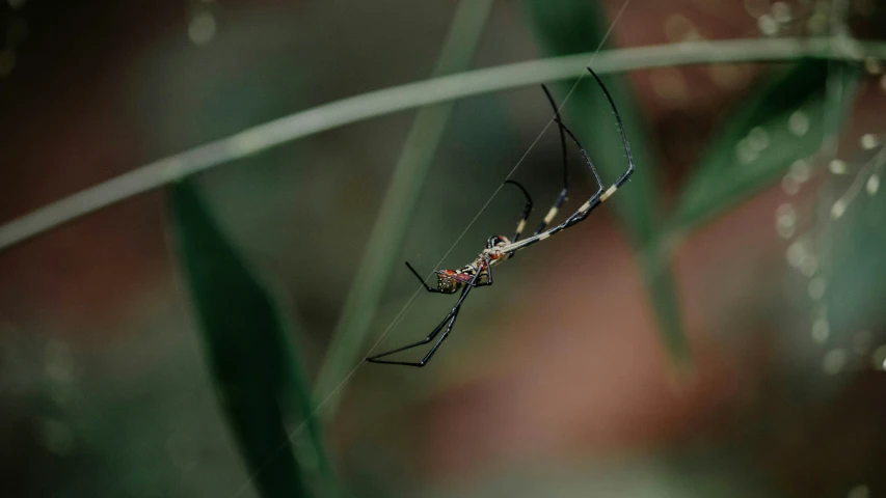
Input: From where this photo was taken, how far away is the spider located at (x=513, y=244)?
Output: The spider located at (x=513, y=244) sits about 20.1 centimetres away.
